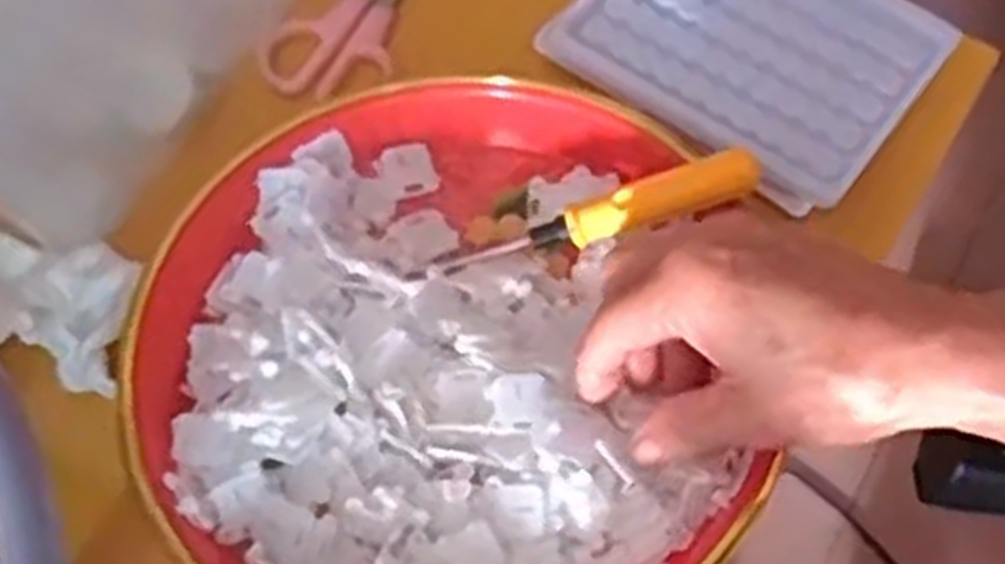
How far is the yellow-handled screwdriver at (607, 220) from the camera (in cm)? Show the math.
Opposite edges: (411, 276), (756, 161)
Physical size parallel to the image plane: about 13.0 cm
Size in the image = sqrt((756 - 411)^2 + (276 - 161)^2) = 364 px
Focal length: about 1270 px
Depth = focal length * physical size / size in the image = 1270 * 13.0 / 364 = 45.4 cm
